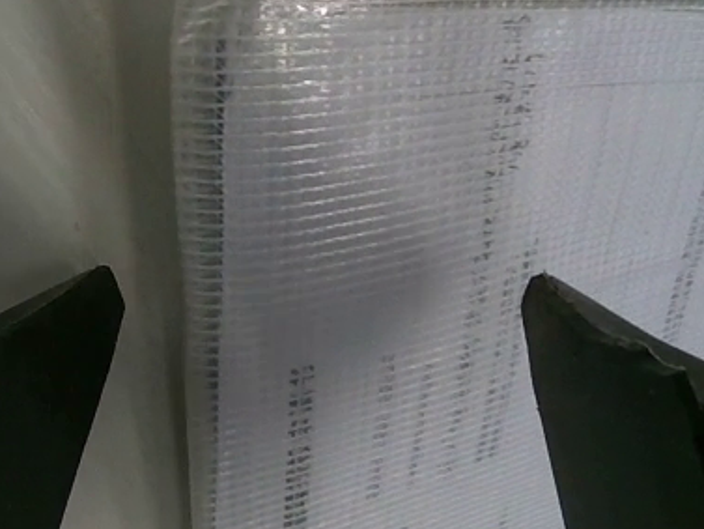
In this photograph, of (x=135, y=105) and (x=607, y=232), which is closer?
(x=135, y=105)

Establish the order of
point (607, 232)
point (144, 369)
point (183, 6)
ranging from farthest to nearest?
point (607, 232) > point (144, 369) > point (183, 6)

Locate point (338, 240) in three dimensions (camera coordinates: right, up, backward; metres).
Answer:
(-0.003, 0.006, -0.163)

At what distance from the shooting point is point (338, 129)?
148 millimetres

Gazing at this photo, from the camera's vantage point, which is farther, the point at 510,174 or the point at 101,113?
the point at 510,174

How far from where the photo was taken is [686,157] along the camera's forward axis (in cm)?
19.5

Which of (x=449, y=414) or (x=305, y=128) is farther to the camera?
(x=449, y=414)

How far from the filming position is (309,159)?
14.9 cm

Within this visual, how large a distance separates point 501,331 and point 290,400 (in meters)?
0.060

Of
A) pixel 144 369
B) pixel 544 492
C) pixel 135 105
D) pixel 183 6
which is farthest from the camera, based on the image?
pixel 544 492

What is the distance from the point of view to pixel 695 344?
23.6 cm

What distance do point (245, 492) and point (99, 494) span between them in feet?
0.122

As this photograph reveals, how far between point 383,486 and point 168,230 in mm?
104

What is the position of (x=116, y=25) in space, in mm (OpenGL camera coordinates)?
(-46, 46, -139)

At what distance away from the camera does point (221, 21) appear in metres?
0.127

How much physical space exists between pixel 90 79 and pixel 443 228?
0.085 m

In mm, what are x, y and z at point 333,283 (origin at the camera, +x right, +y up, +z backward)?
(-4, -4, -170)

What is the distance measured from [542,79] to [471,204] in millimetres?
33

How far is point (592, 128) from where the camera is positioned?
7.04 inches

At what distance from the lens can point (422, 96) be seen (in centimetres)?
15.4

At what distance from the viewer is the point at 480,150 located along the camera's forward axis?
168 millimetres

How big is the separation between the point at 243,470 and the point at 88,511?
1.50 inches

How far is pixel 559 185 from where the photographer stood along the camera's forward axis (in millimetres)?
183
